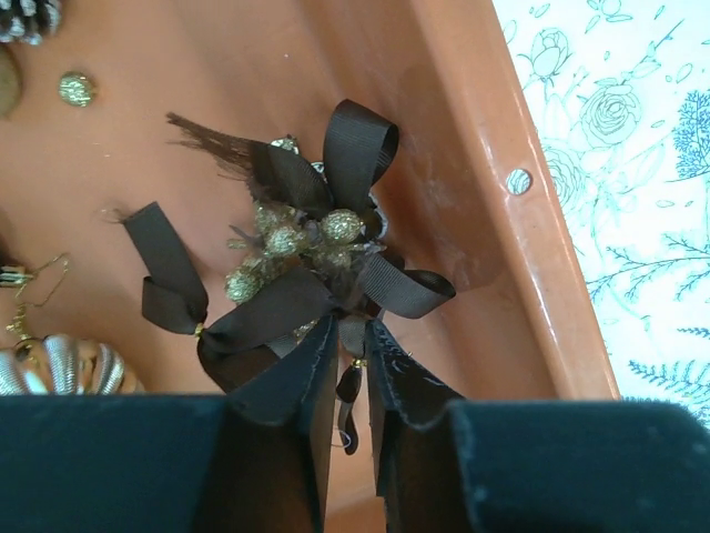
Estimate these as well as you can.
Input: To move the gold glitter ball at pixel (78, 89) off the picture by the shortest route, should it be slid left or right?
Output: left
Input: To group a napkin with the gold glitter ball, which side of the photo, right or left, should it be placed on?
Output: left
Input: If the image were rotated by four quarter turns, would the pine cone sit on the left or right?
Output: left
